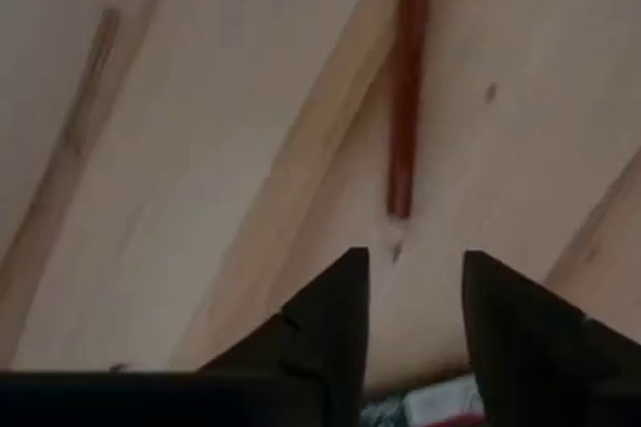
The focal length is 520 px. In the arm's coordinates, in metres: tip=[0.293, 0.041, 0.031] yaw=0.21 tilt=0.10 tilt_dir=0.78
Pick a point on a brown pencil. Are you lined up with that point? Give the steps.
Brown pencil: at (408, 55)
Where the gripper would land: (399, 207)
Gap right in the image ≈ 0.001 m
Gap up in the image ≈ 0.044 m
Image right, in the arm's axes = (cos(yaw), sin(yaw)) = (cos(0.21), sin(0.21)) = (0.978, 0.208)
Image up, in the arm's axes = (-sin(yaw), cos(yaw)) = (-0.208, 0.978)
Move = gap right × image right + gap up × image up = 0.001 × (0.978, 0.208) + 0.044 × (-0.208, 0.978) = (-0.008, 0.043) m
Goal = tip + move = (0.293, 0.041) + (-0.008, 0.043) = (0.285, 0.084) m
Length of the move = √((-0.008)² + 0.043²) = 0.044 m
Lined up (within 0.02 m)? 0.044 ≥ 0.02, so no
